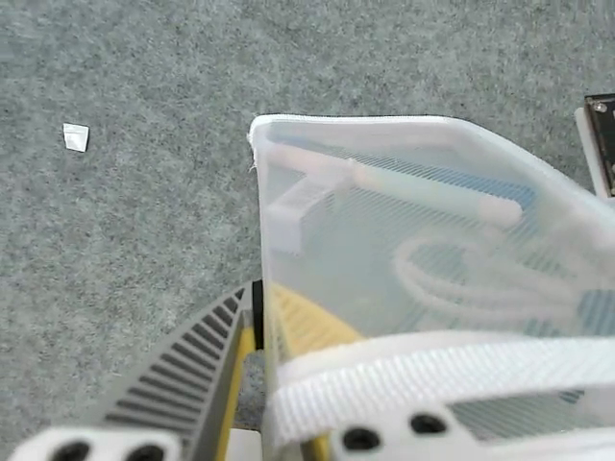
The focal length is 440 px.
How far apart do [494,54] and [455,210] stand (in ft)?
0.447

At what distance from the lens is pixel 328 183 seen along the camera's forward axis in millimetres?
191

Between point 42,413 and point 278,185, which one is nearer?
point 278,185

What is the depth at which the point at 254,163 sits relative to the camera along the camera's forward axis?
9.74 inches

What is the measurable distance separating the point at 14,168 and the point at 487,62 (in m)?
0.287

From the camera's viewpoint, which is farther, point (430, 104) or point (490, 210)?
point (430, 104)

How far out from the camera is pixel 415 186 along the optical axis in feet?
0.646

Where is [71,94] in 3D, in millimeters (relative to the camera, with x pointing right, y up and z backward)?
(-126, 72, -246)

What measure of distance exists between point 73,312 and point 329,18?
0.228 metres

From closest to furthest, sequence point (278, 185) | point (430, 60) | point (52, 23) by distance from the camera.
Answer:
point (278, 185) → point (52, 23) → point (430, 60)

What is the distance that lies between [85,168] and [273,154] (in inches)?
4.55

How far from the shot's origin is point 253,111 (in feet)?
0.850

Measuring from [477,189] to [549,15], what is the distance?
161mm

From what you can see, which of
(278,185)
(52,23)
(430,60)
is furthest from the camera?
(430,60)

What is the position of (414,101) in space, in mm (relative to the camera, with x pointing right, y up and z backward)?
(73, 76, -271)

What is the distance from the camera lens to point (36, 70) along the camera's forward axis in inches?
9.55

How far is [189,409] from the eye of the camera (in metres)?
0.061

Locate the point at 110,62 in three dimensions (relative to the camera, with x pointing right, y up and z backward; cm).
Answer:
(-10.5, 9.1, -24.7)

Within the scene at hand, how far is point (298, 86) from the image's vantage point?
0.261m

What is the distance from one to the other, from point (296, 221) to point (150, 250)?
0.112 metres

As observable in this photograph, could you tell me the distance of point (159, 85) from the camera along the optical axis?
251 mm

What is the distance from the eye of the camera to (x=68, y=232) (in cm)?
25.0

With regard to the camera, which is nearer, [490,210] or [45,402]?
[490,210]
